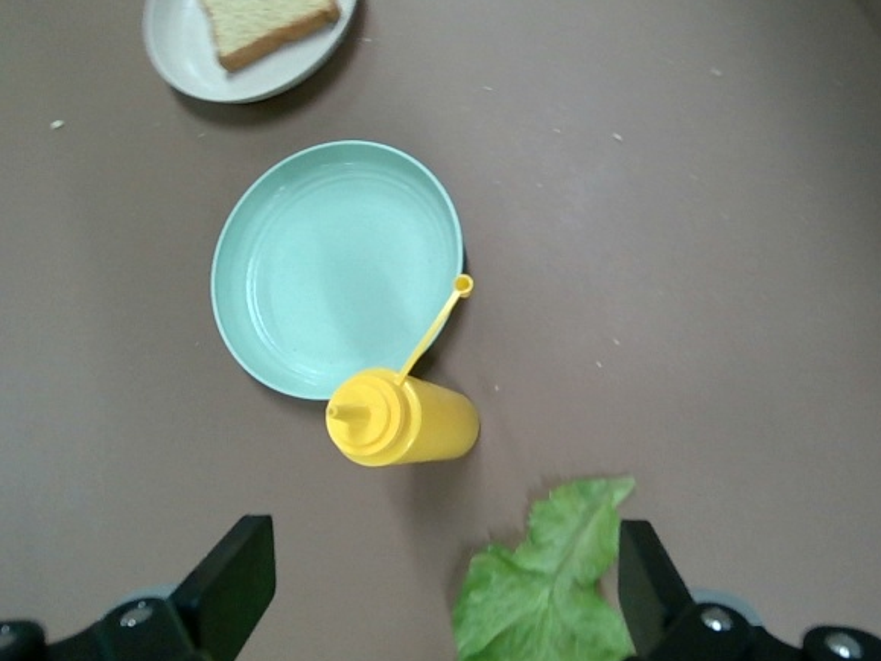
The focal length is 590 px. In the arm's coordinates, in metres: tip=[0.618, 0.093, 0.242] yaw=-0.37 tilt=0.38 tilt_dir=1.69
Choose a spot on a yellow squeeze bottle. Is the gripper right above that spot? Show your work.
Yellow squeeze bottle: pixel (387, 418)
Going straight down, the gripper lands at: (539, 481)
Gap right in the picture ≈ -0.054 m
Gap up in the picture ≈ 0.037 m
Picture right, in the arm's axes = (cos(yaw), sin(yaw)) = (cos(-0.37), sin(-0.37)) = (0.932, -0.362)
Picture up, in the arm's axes = (-sin(yaw), cos(yaw)) = (0.362, 0.932)
Move = gap right × picture right + gap up × picture up = -0.054 × (0.932, -0.362) + 0.037 × (0.362, 0.932) = (-0.037, 0.054) m
Goal = tip + move = (0.618, 0.093) + (-0.037, 0.054) = (0.581, 0.147) m
Distance to move = √((-0.037)² + 0.054²) = 0.065 m
Lined up (within 0.02 m)? 0.065 ≥ 0.02, so no
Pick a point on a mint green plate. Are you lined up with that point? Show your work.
Mint green plate: pixel (340, 255)
Going straight down, the gripper lands at: (539, 481)
Gap right in the picture ≈ -0.148 m
Gap up in the picture ≈ 0.170 m
Picture right, in the arm's axes = (cos(yaw), sin(yaw)) = (cos(-0.37), sin(-0.37)) = (0.932, -0.362)
Picture up, in the arm's axes = (-sin(yaw), cos(yaw)) = (0.362, 0.932)
Move = gap right × picture right + gap up × picture up = -0.148 × (0.932, -0.362) + 0.170 × (0.362, 0.932) = (-0.076, 0.212) m
Goal = tip + move = (0.618, 0.093) + (-0.076, 0.212) = (0.542, 0.305) m
Distance to move = √((-0.076)² + 0.212²) = 0.225 m
Lined up (within 0.02 m)? 0.225 ≥ 0.02, so no
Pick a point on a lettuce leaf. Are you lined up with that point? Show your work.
Lettuce leaf: pixel (533, 619)
Going straight down, the gripper lands at: (539, 481)
Gap right in the picture ≈ -0.006 m
Gap up in the picture ≈ -0.084 m
Picture right, in the arm's axes = (cos(yaw), sin(yaw)) = (cos(-0.37), sin(-0.37)) = (0.932, -0.362)
Picture up, in the arm's axes = (-sin(yaw), cos(yaw)) = (0.362, 0.932)
Move = gap right × picture right + gap up × picture up = -0.006 × (0.932, -0.362) + (-0.084) × (0.362, 0.932) = (-0.036, -0.076) m
Goal = tip + move = (0.618, 0.093) + (-0.036, -0.076) = (0.582, 0.017) m
Distance to move = √((-0.036)² + (-0.076)²) = 0.084 m
Lined up (within 0.02 m)? 0.084 ≥ 0.02, so no
